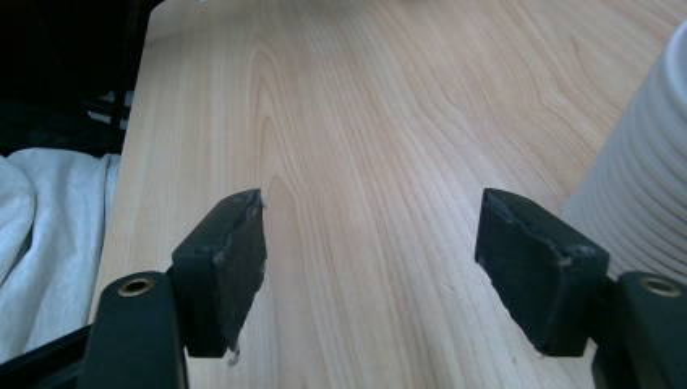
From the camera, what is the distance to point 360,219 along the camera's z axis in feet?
0.672

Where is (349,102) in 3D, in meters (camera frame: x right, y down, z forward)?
(0.005, -0.067, 0.258)

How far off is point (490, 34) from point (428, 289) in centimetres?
20.2

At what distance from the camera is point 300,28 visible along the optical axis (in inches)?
12.76

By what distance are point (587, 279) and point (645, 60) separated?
236mm

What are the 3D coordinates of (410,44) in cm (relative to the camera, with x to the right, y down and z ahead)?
(5.4, -11.8, 27.8)

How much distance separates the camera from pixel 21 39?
1.092 ft

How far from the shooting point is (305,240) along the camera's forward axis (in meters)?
0.205

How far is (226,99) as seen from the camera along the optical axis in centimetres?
29.2

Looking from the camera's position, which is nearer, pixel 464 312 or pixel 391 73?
pixel 464 312

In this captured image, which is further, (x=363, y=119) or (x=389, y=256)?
(x=363, y=119)

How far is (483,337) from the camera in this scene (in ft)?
0.520

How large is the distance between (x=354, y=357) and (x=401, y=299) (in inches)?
1.41

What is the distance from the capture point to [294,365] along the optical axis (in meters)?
0.170

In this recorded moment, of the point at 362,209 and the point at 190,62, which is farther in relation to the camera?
the point at 190,62

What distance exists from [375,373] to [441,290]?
50mm

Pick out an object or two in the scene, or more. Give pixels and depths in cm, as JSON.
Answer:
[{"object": "stack wall", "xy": [648, 201], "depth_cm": 10.3}]

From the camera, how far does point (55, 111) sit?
0.348 m
